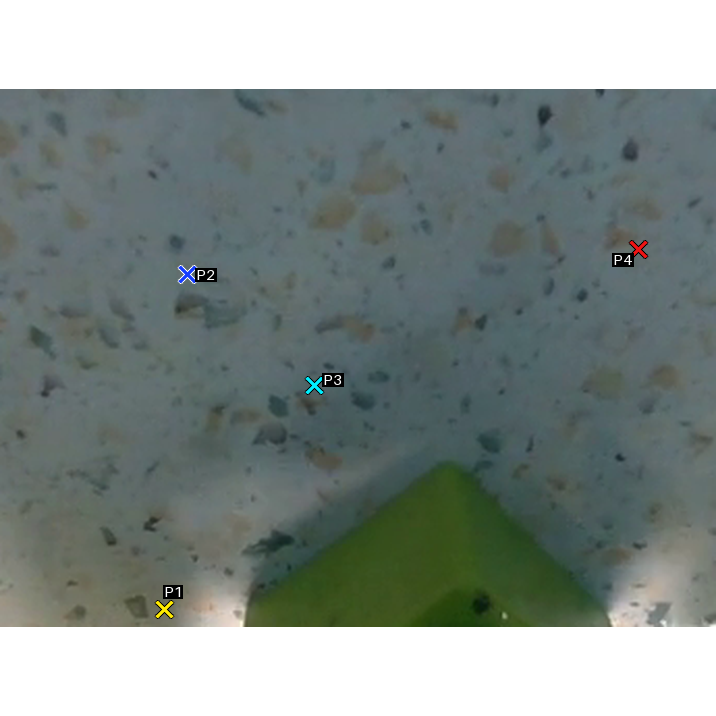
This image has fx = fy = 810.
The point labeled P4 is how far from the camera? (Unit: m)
0.075 m
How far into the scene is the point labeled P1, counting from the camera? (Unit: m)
0.095 m
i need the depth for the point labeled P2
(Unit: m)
0.076 m
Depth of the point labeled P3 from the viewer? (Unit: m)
0.081 m
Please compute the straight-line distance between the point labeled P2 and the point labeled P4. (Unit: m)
0.042 m
